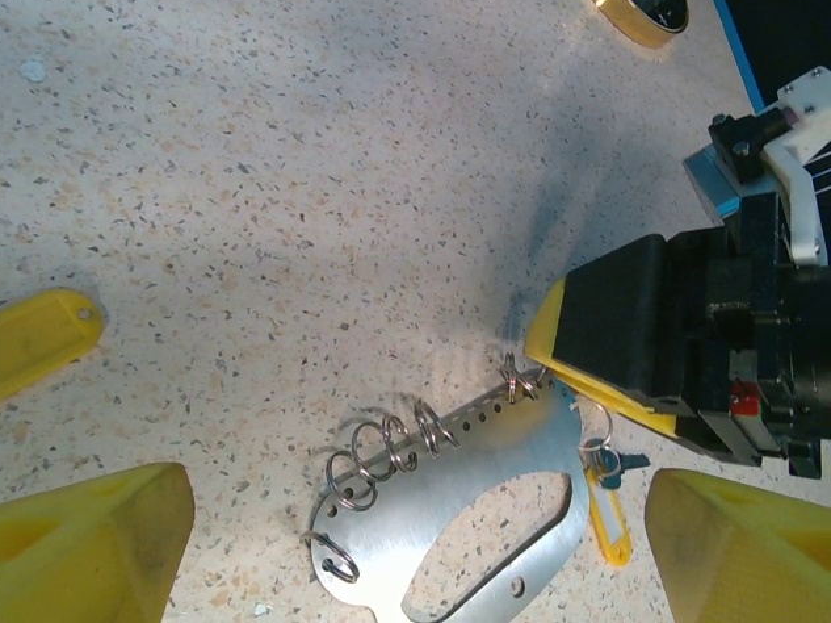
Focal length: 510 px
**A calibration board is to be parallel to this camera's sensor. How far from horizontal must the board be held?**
38°

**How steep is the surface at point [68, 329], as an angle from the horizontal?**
5°

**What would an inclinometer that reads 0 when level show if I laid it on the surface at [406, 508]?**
1°

